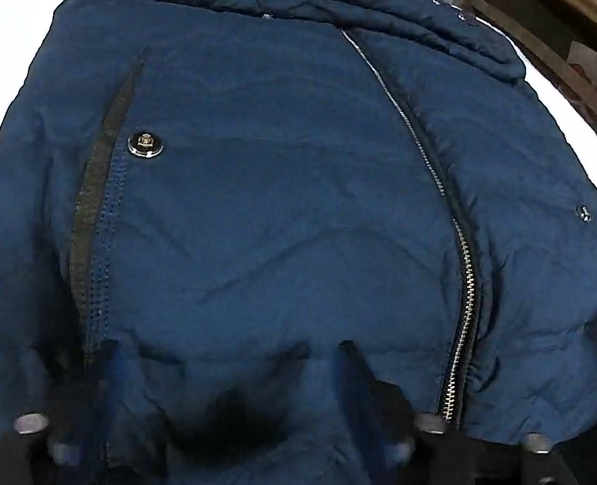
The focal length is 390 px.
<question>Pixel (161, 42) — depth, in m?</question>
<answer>It's roughly 0.21 meters from the lens.</answer>
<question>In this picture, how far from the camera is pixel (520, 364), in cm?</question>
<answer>Depth: 19 centimeters.</answer>
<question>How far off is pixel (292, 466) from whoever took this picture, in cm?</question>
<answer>15 centimeters from the camera.</answer>
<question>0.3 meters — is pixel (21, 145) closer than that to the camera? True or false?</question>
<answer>True.</answer>
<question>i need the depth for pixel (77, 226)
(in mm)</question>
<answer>130 millimeters, roughly.</answer>
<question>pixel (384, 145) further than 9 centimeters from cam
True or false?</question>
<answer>True.</answer>
